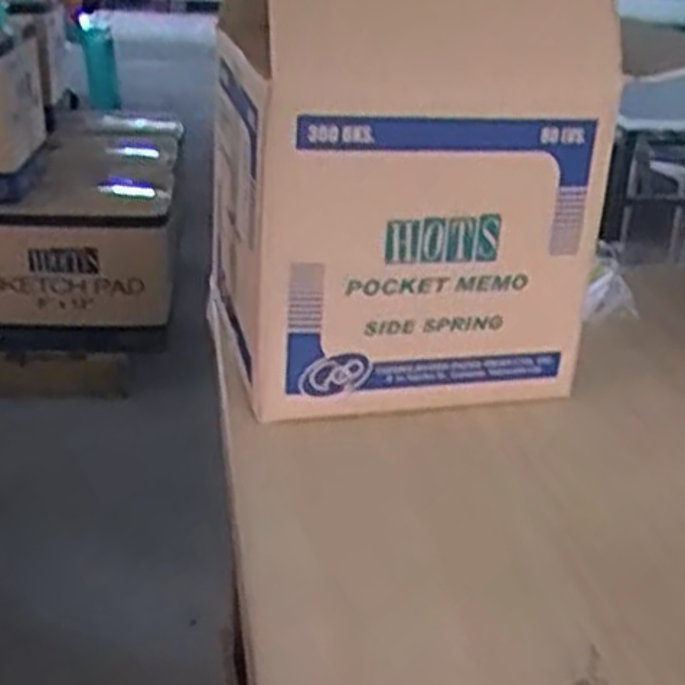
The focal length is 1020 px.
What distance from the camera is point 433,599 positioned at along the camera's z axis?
0.711 m

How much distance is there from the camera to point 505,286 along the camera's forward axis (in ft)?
3.073

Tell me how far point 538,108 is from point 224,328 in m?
0.424

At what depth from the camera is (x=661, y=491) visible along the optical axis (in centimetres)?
86.4

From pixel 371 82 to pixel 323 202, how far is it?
10.6 centimetres

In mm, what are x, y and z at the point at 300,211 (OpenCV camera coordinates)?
(-35, -110, 857)

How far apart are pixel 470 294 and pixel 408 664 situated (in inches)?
14.91

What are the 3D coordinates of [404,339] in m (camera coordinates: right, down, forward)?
(0.057, -0.003, 0.933)

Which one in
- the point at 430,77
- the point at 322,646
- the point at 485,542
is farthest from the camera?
the point at 430,77

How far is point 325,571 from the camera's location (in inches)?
29.02

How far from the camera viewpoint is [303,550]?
2.492 feet

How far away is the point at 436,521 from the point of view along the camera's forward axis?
78.3 centimetres

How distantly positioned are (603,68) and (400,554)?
17.79 inches

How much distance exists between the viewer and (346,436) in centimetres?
91.1

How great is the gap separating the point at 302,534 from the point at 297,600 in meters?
0.073

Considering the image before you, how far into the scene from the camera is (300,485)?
2.729 feet

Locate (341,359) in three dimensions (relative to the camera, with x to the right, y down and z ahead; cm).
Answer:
(-0.1, 1.6, 92.4)

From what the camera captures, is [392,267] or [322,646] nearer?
[322,646]

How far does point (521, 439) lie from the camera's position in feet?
3.030

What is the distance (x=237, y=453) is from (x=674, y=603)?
38.4cm

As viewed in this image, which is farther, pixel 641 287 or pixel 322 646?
pixel 641 287

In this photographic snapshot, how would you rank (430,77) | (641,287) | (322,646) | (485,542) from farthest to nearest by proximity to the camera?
(641,287), (430,77), (485,542), (322,646)
